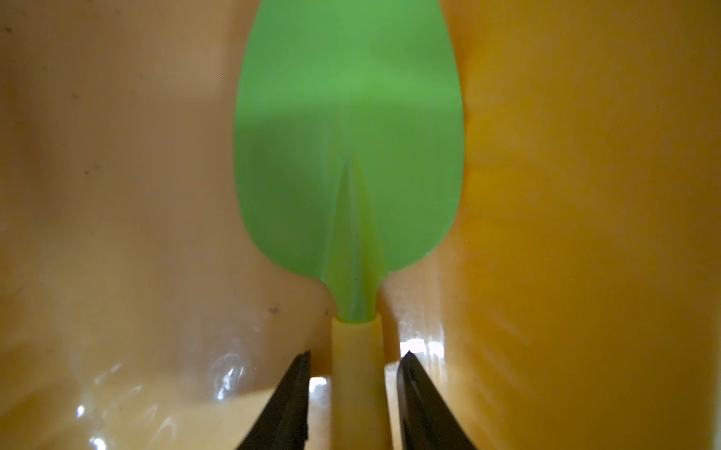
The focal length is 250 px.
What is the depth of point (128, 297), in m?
0.080
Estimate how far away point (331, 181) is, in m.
0.079
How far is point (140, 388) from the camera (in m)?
0.085
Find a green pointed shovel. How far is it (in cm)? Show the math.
Position in the image: (349, 107)
Edges: (245, 225), (450, 225)
Apparent span = 450 - 245 = 205 px
True span ≈ 6.8 cm
Distance = focal length · true span / apparent span = 250 · 6.8 / 205 = 8.3 cm
